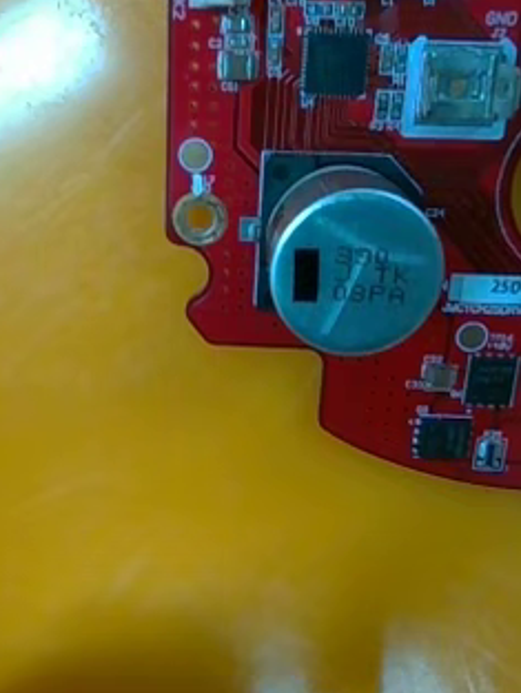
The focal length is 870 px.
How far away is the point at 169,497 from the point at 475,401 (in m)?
0.04

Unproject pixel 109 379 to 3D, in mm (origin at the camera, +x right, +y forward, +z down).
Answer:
(-19, 106, 4)

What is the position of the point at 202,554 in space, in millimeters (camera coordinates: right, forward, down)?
(-8, 112, 27)

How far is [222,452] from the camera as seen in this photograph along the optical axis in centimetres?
10.9

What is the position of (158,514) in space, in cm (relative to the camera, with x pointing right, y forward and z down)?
(-1.3, 11.0, 2.2)

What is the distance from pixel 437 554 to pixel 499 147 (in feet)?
0.17

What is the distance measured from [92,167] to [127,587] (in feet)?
0.18

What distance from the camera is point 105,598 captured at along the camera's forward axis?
113 millimetres

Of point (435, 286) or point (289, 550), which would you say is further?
point (289, 550)

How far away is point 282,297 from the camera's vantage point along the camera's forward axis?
3.25 inches

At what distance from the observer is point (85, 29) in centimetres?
9.8

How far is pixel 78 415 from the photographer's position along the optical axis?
0.352 ft

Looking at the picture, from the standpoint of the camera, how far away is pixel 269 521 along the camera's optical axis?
111mm

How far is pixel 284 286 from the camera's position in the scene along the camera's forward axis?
0.270 feet

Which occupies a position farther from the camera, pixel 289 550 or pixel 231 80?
pixel 289 550

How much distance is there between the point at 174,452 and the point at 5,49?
0.05 m

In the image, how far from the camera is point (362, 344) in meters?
0.08

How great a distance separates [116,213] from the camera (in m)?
0.10

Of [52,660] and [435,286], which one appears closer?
[435,286]

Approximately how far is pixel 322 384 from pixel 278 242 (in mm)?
27
